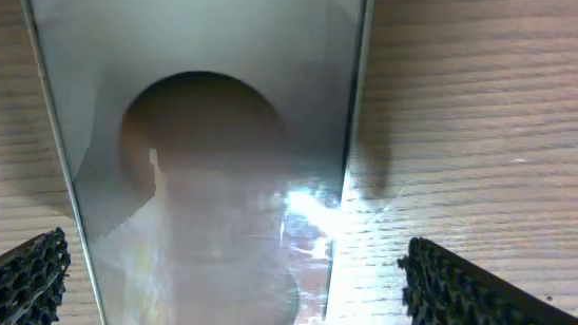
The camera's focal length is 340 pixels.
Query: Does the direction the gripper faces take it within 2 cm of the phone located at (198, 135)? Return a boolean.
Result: false
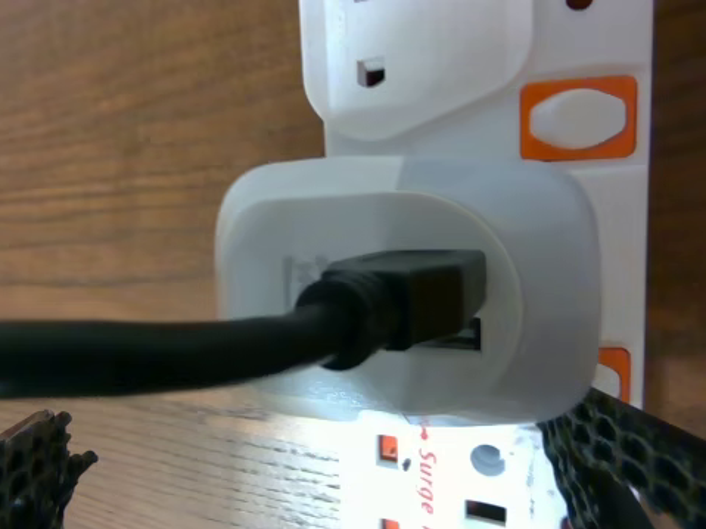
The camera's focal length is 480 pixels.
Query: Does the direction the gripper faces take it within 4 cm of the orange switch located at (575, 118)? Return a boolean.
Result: false
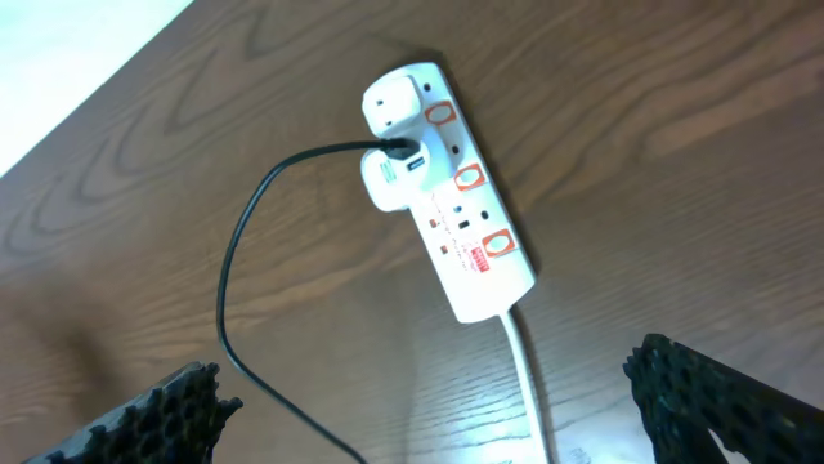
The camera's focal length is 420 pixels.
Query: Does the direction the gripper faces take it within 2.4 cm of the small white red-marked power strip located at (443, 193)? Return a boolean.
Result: false
